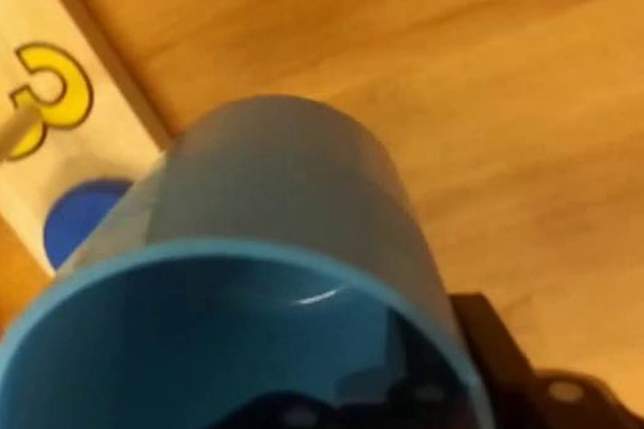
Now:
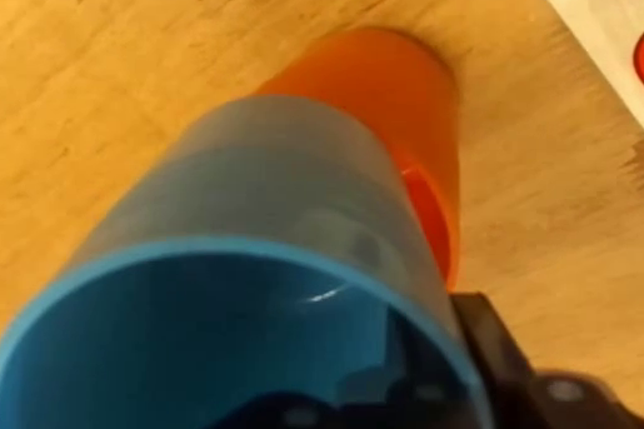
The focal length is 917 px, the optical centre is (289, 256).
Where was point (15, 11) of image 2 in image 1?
out of view
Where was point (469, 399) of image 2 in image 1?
on the gripper
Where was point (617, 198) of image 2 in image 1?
out of view
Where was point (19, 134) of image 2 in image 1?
out of view
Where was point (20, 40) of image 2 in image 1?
out of view
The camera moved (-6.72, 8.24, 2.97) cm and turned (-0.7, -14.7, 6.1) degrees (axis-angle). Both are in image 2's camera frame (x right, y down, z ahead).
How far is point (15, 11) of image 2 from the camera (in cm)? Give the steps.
Match in image 1: out of view, so can't triangulate
Depth ≈ 32.1 cm
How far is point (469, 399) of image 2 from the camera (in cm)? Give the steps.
Match in image 1: it moves with the camera, so can't triangulate
Depth ≈ 12.8 cm
